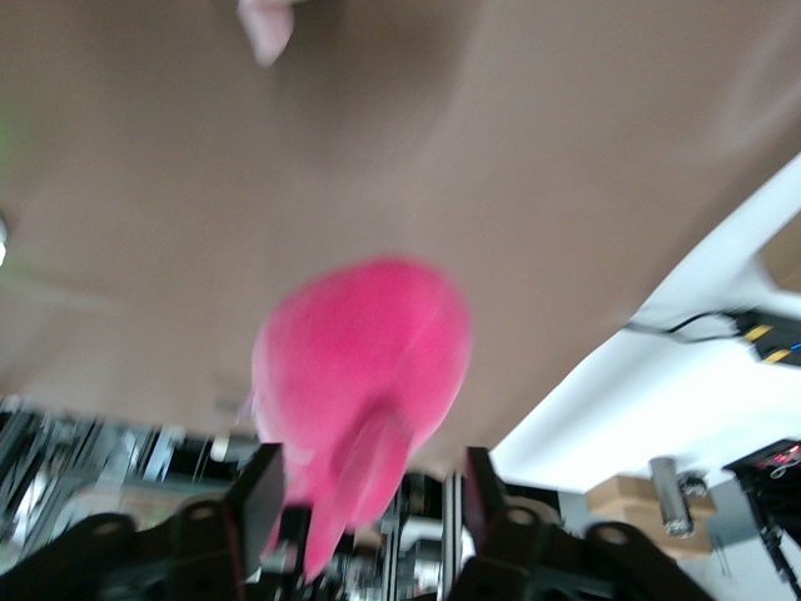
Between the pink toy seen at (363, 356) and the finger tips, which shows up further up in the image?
the pink toy seen at (363, 356)

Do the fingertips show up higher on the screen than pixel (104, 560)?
yes

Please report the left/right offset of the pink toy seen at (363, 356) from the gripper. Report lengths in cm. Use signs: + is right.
-1.3

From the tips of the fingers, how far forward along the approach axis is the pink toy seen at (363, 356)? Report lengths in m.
0.119

